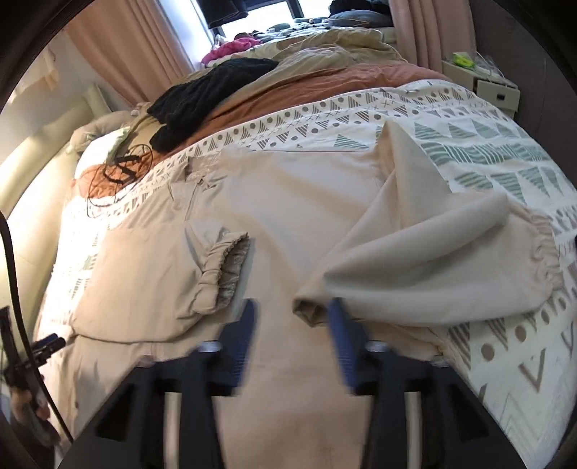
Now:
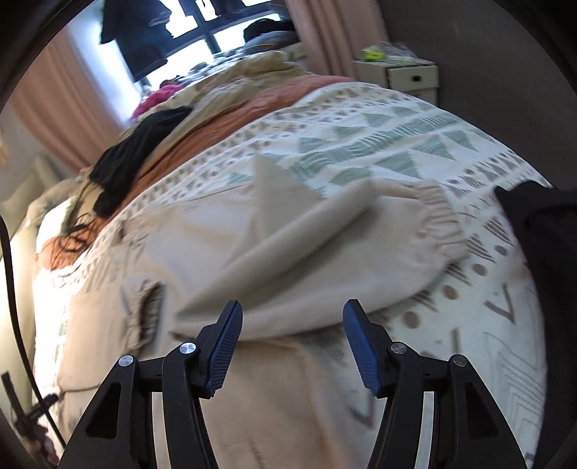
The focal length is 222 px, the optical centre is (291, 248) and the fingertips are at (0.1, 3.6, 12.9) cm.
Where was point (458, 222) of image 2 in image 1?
[557, 256]
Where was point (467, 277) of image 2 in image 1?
[555, 307]
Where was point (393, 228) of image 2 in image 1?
[515, 245]
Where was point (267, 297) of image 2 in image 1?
[415, 280]
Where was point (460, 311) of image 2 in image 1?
[548, 335]
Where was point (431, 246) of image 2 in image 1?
[543, 272]
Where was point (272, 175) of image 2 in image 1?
[412, 149]
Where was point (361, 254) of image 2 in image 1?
[493, 261]
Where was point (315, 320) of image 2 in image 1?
[459, 316]
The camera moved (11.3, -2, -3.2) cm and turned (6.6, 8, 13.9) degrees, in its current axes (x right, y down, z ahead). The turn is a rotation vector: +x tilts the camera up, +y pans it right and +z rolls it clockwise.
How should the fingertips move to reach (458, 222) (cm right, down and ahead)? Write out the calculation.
Same point in image 1: (557, 256)
Lens distortion: too large to triangulate
Depth by eye ≈ 19.2 cm
Right of the camera ≈ 18.3 cm
Down from the camera ≈ -2.9 cm
Offset = (right, down, depth) - fingertips = (18.3, -2.9, 19.2) - (0.1, 3.6, 12.9) = (18.2, -6.5, 6.3) cm
Between the fingers? no
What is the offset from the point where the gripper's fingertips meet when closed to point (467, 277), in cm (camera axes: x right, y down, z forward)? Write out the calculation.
Same point in image 1: (555, 307)
Lens distortion: too large to triangulate
Depth by eye ≈ 16.3 cm
Right of the camera ≈ 17.0 cm
Down from the camera ≈ 2.8 cm
Offset = (right, down, depth) - fingertips = (17.0, 2.8, 16.3) - (0.1, 3.6, 12.9) = (16.9, -0.8, 3.4) cm
Between the fingers? no
